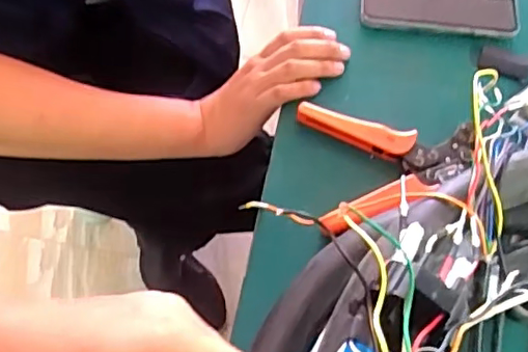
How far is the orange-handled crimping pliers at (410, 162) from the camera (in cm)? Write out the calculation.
Edge pixels: (297, 121), (472, 122)
Real size parallel to the image plane ≈ 15.8 cm
Apparent size = sqrt((472 - 297)^2 + (122 - 121)^2) = 175 px
Focal length ≈ 600 px
Distance = focal length * real size / apparent size = 600 * 15.8 / 175 = 54.2 cm
